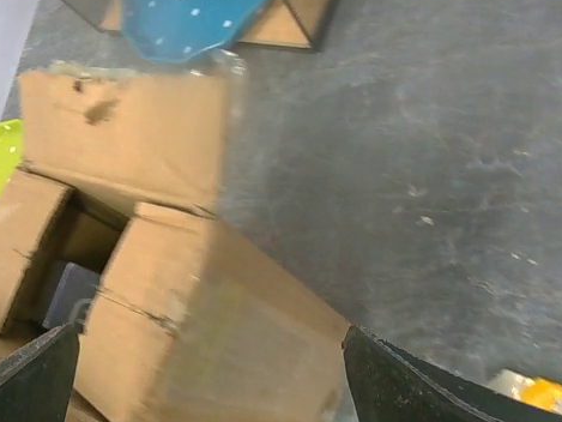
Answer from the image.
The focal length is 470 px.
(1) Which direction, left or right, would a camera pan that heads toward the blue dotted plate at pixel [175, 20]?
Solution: left
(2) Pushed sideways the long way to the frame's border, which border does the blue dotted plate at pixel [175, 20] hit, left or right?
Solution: right
